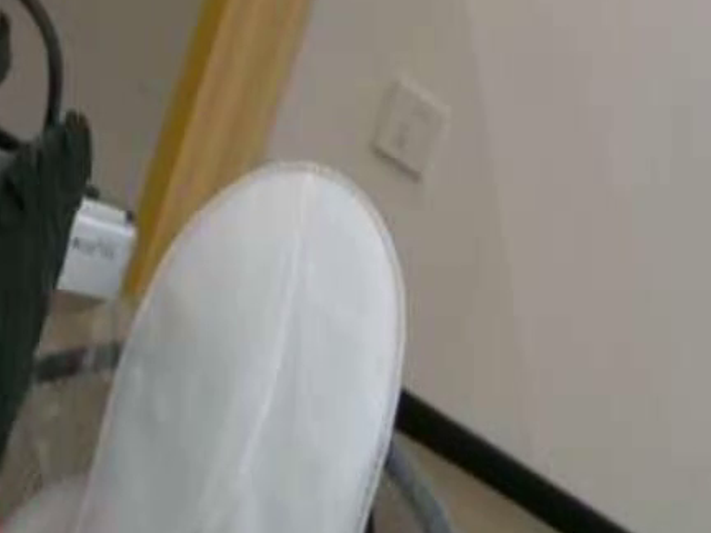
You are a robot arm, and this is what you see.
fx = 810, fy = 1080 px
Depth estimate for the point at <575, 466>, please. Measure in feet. ~4.1 ft
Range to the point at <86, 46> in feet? ~4.0 ft
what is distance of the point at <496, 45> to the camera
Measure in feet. ~3.9 ft
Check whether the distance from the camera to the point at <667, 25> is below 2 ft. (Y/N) N
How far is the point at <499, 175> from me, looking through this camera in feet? ~4.0 ft
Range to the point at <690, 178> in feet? ~3.9 ft
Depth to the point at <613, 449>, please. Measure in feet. ~4.1 ft
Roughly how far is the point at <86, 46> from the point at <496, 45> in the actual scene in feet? ~2.1 ft
